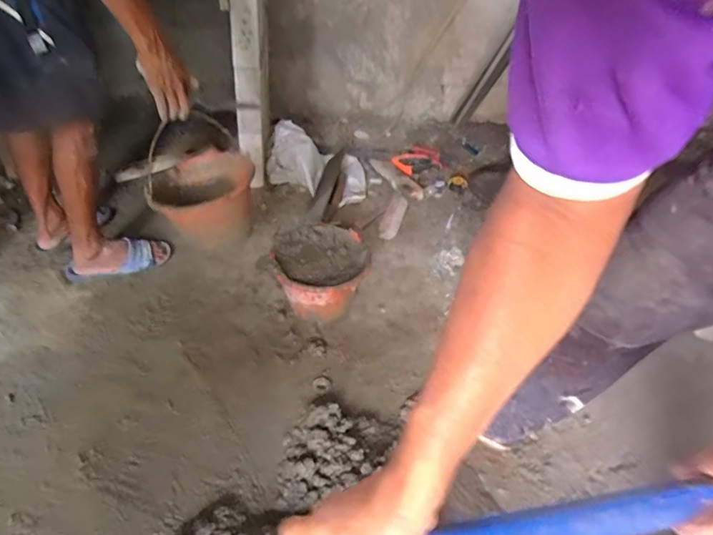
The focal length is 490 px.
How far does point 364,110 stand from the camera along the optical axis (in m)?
1.87

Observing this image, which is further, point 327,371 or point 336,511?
point 327,371

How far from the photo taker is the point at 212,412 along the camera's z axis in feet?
3.21

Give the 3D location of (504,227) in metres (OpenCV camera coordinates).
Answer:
(0.105, -0.029, 0.363)

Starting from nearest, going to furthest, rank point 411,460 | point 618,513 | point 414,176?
point 411,460 → point 618,513 → point 414,176

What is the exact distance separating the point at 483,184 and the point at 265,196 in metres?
0.69

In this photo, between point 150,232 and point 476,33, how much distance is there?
4.120ft

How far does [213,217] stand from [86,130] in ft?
1.23

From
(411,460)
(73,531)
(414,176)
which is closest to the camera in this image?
(411,460)

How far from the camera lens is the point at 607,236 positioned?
0.36 metres

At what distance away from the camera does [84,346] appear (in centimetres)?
105.9

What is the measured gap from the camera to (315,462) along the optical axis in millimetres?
878

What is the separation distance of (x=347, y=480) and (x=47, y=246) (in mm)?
960

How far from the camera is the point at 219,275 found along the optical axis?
121.0cm

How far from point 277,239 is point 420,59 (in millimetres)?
938

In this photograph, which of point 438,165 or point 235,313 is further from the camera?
point 438,165

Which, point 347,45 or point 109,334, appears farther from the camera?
point 347,45

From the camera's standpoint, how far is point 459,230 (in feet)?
4.80

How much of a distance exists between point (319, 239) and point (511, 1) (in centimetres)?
110.6

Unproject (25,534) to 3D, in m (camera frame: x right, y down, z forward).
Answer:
(-0.529, 0.427, 0.751)

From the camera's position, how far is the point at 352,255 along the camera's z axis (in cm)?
116.0

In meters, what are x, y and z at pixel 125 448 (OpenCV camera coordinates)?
(-0.427, 0.334, 0.882)

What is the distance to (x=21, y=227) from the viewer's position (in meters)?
1.27
